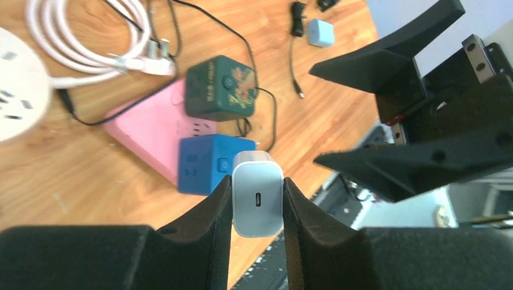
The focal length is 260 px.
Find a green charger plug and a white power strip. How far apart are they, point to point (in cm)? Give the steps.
Green charger plug: at (219, 81), depth: about 25.4 cm
White power strip: at (25, 89), depth: about 21.4 cm
Gap in the image plane: about 15.6 cm
Depth gap = 25.4 - 21.4 = 4.0 cm
Distance = sqrt(gap in the image plane^2 + depth gap^2) = sqrt(15.6^2 + 4.0^2) = 16.1 cm
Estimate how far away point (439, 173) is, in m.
0.180
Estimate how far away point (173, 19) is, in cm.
32.7
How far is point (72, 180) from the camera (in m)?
0.252
